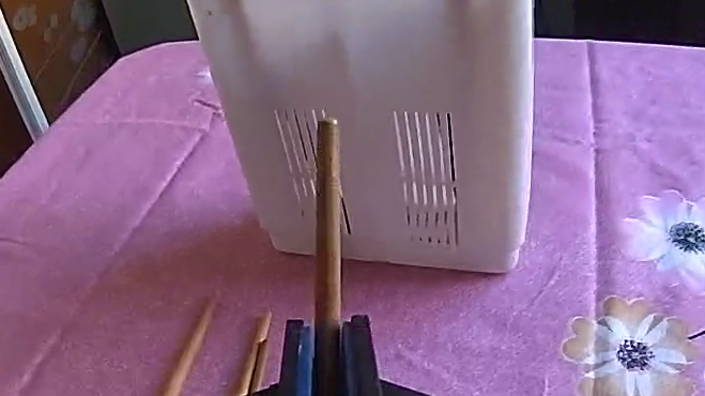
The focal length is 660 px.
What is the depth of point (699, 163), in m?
0.343
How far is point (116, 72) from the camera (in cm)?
57.7
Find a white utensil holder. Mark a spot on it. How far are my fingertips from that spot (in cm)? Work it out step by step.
Where the fingertips would meet: at (320, 367), depth ≈ 12.9 cm
White utensil holder: at (376, 79), depth ≈ 25.8 cm
Forward = object depth − fingertip depth = 25.8 − 12.9 = 12.9 cm
Right of the fingertips ≈ 2.3 cm
Down from the fingertips ≈ -7.8 cm
Distance = √(forward² + right² + down²) = √(12.9² + 2.3² + (-7.8)²) = 15.2 cm
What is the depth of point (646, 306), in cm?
27.6
